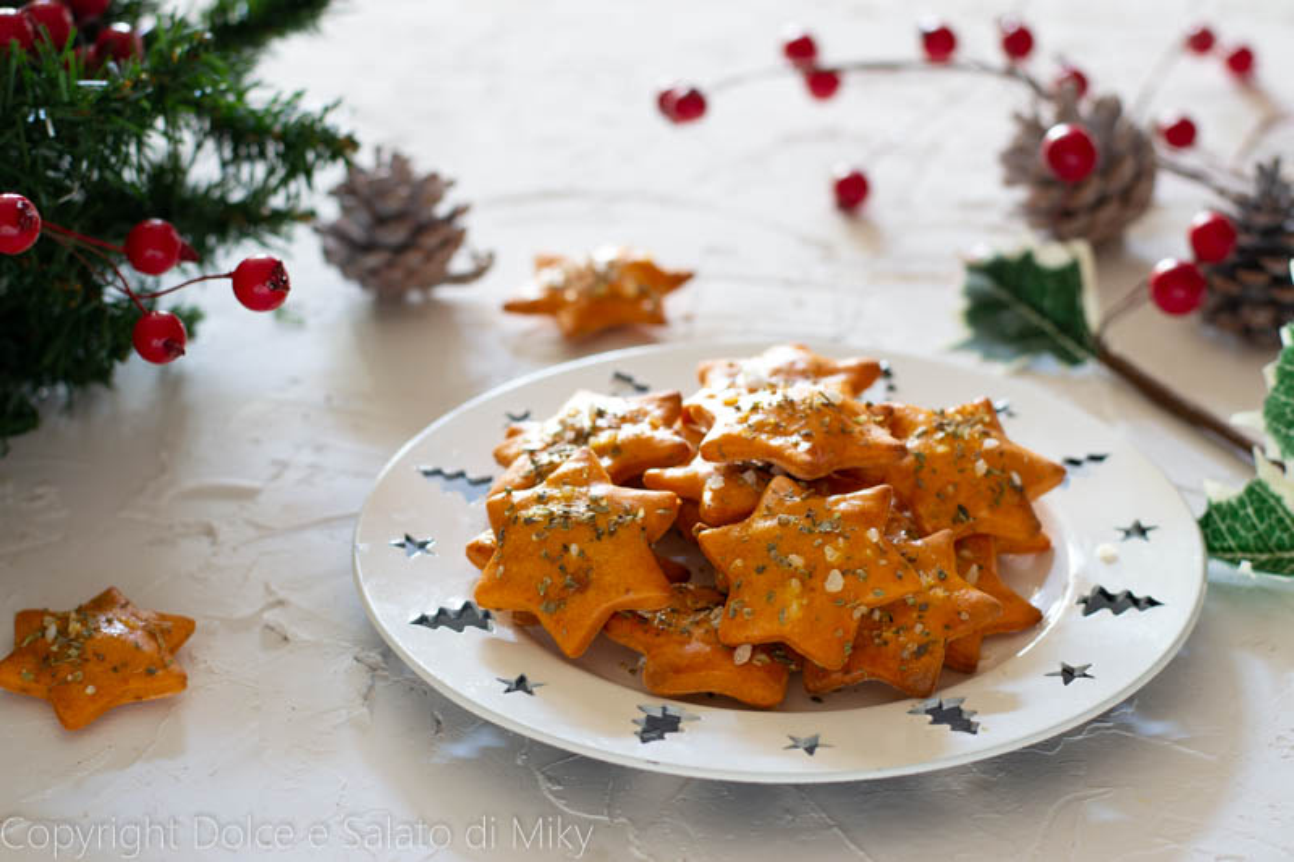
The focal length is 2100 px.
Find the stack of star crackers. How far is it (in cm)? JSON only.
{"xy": [769, 524], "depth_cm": 50.5}
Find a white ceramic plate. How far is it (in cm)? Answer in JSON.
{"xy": [801, 731], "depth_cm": 48.1}
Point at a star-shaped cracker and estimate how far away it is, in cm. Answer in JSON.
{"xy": [807, 570], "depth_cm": 49.8}
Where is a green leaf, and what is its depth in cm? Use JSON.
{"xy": [1029, 306], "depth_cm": 68.4}
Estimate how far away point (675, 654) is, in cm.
49.6
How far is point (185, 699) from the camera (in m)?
0.524
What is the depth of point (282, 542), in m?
0.585
